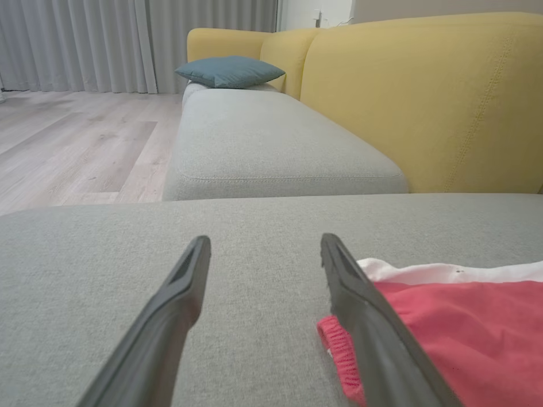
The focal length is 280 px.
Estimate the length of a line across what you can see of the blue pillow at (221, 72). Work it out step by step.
Physical size: about 64.6 cm
Endpoints: (175, 72), (284, 72)
Apparent size = 284 - 175 = 109 px
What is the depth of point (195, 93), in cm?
133.2
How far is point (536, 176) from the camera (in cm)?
62.2
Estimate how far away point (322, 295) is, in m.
0.24
